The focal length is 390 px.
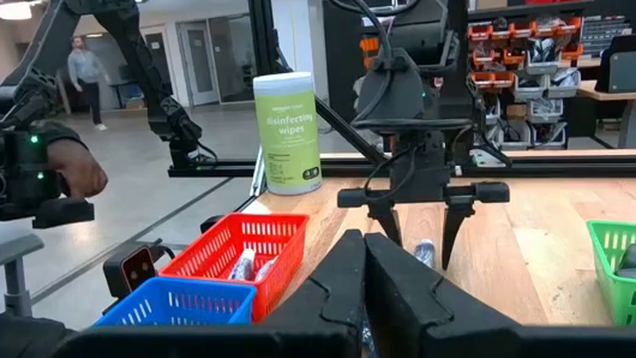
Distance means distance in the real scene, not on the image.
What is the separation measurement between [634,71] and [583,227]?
186.6cm

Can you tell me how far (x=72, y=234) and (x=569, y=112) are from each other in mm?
3190

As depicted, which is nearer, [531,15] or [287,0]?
[531,15]

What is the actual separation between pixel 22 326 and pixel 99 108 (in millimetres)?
4660

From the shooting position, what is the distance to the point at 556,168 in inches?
26.76

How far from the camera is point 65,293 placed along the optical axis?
1.856 m

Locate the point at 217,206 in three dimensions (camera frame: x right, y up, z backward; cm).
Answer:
(-73.2, -19.7, -284.2)

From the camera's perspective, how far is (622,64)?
1837mm

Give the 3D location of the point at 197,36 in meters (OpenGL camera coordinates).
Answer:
(-1.512, 1.782, -4.856)

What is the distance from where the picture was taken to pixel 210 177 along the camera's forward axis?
86.4 centimetres

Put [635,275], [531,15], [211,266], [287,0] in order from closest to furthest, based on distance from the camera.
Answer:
[635,275], [211,266], [531,15], [287,0]

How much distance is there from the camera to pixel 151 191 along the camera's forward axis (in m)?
3.227

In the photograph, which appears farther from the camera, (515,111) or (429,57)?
(515,111)

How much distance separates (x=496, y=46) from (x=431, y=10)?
1.986 m

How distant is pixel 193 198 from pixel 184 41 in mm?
2769

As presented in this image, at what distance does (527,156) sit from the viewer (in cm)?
74.7

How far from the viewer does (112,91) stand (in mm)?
4787

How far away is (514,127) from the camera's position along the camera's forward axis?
2309 mm

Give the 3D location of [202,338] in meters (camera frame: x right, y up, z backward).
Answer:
(-0.010, -0.014, -0.034)

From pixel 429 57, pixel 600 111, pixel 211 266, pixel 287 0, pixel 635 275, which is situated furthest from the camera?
pixel 287 0

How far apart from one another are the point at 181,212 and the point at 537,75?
241.0cm

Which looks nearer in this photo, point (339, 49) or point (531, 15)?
point (531, 15)

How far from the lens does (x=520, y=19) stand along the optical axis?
201.3 centimetres
